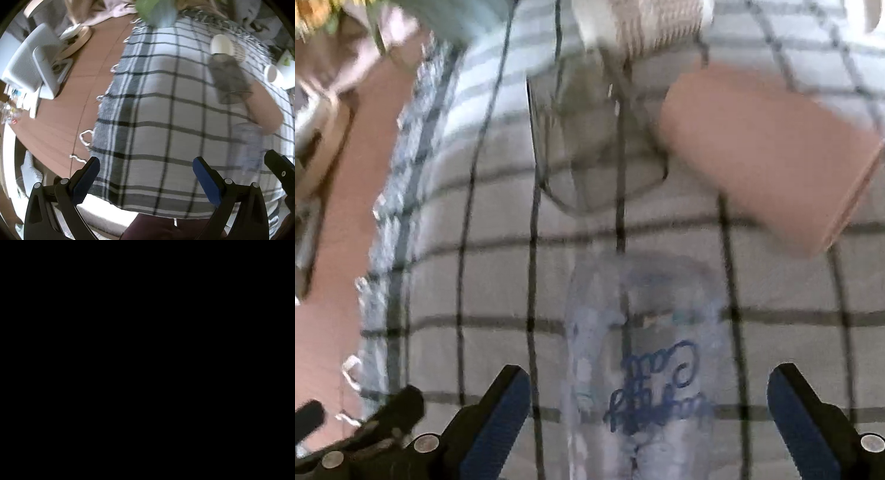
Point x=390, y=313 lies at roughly 26.6 centimetres from the camera.
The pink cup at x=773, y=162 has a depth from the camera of 13.6 centimetres.
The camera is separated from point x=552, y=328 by 20.9 centimetres.
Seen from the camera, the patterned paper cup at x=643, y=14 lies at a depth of 21.1 centimetres.
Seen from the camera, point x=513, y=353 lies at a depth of 21.3 centimetres.
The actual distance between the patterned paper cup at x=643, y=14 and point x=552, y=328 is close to 21.3 centimetres.
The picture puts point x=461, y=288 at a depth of 24.4 centimetres.
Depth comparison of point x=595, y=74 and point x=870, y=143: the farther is point x=595, y=74.
